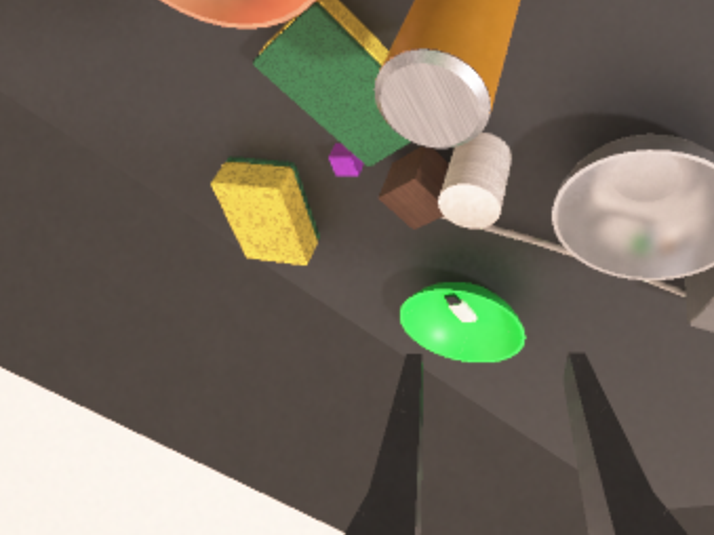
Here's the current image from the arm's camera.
(1) Which is at a greater distance from the camera, the can at (453, 41) or the cylinder at (477, 182)?
(1) the can
(2) the cylinder
Solution: 2
(2) What's the camera's distance to the cube at (344, 161)?
(1) 4.599m
(2) 2.146m
(3) 0.467m
(4) 1.002m
Solution: 3
(3) Work out how far the spot at pixel (672, 110) is from the camera's viewpoint.
(1) 0.362m
(2) 0.792m
(3) 1.734m
Solution: 1
